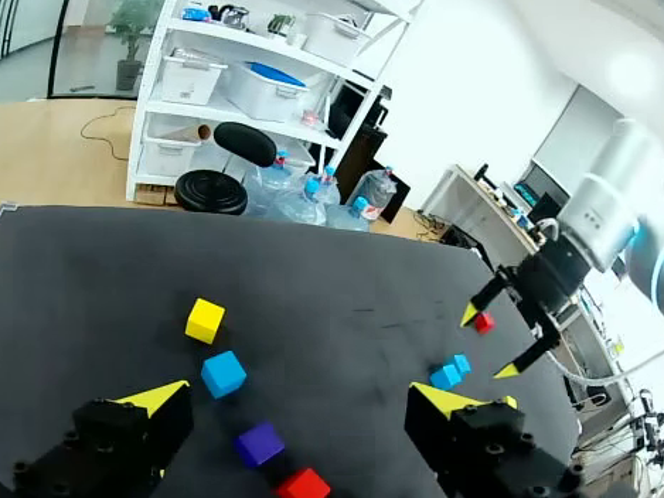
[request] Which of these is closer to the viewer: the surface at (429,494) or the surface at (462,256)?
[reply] the surface at (429,494)
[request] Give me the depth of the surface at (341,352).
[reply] 352 millimetres
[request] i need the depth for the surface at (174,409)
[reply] 77 millimetres
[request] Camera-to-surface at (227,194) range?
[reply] 1175 millimetres
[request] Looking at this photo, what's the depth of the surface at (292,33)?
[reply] 1195 millimetres
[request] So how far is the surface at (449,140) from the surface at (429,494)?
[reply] 2693 millimetres
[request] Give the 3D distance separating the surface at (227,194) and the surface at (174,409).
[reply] 1196 millimetres
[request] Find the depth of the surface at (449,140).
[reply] 2427 millimetres
